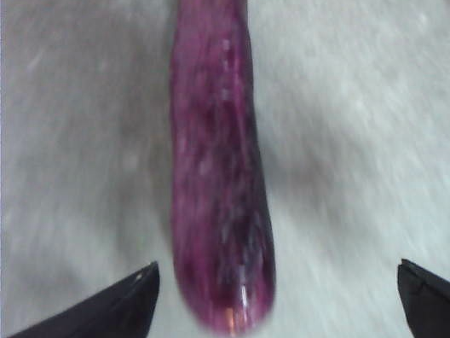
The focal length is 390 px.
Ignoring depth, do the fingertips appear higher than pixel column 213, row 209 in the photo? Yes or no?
no
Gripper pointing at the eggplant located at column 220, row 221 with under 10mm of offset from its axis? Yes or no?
no
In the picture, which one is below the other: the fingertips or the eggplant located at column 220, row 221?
the fingertips
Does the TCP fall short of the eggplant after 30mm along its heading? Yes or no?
no
